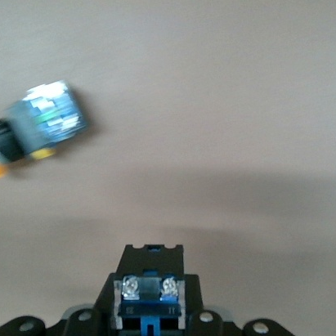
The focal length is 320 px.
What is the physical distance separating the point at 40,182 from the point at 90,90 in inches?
3.14

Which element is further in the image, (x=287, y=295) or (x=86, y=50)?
(x=287, y=295)

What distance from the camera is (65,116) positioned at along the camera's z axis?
20.7 centimetres

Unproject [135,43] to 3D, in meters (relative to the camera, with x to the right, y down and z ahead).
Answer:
(-0.023, -0.089, 0.228)

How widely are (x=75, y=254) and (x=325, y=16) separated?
0.259 meters

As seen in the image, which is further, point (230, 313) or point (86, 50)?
point (230, 313)

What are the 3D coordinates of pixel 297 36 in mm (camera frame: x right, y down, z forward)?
(93, -95, 228)

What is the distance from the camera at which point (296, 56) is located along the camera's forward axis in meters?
0.230

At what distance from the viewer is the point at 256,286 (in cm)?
25.6

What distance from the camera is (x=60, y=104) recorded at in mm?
205

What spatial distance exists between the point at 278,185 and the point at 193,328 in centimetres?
16.1

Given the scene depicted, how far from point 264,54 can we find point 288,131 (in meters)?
0.060

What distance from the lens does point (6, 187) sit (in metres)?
0.244

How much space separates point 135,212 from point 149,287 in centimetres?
11.7

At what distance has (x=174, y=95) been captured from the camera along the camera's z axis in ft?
0.767

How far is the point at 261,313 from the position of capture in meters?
0.260

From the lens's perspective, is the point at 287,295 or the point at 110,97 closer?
the point at 110,97

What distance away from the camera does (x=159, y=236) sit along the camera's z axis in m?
0.249

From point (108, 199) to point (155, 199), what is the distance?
37mm

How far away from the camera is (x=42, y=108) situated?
0.204 meters

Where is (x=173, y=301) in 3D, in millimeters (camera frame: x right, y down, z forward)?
(2, 57, 132)
